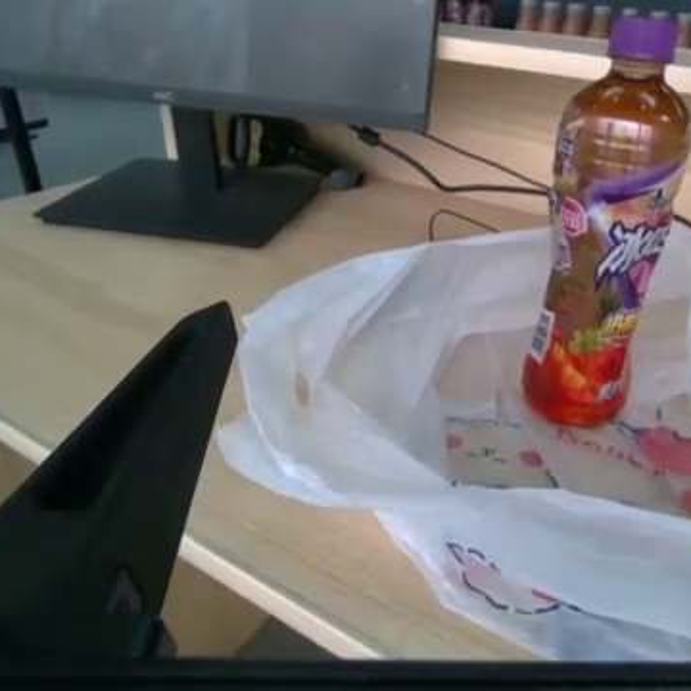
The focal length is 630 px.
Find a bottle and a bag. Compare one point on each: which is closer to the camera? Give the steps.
Bottle: pixel (624, 125), depth ≈ 28.6 cm
Bag: pixel (599, 538), depth ≈ 24.3 cm
Comparison: 24.3 < 28.6
Closer: bag
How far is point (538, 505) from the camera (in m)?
0.24
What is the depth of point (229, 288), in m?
0.50
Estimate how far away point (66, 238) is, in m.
0.56
